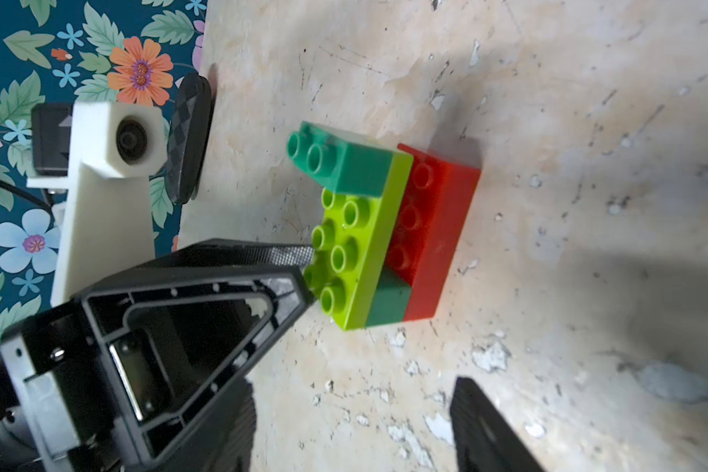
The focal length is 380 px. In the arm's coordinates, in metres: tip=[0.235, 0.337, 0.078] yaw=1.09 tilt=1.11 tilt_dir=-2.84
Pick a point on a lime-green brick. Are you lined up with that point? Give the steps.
Lime-green brick: pixel (346, 236)
Going straight down, the gripper lands at: (502, 365)
Offset right in the image: about -0.026 m
Offset up in the image: about 0.042 m
Image right, in the arm's axes = (cos(yaw), sin(yaw)) = (cos(1.09), sin(1.09)) = (0.462, 0.887)
Image up, in the arm's axes = (-sin(yaw), cos(yaw)) = (-0.887, 0.462)
Move = offset right * image right + offset up * image up = -0.026 * (0.462, 0.887) + 0.042 * (-0.887, 0.462) = (-0.049, -0.004) m
New position = tip + move = (0.235, 0.337) + (-0.049, -0.004) = (0.186, 0.333) m
Length of the move = sqrt((-0.049)^2 + (-0.004)^2) = 0.049 m
Lined up (within 0.02 m)? 0.049 >= 0.02, so no
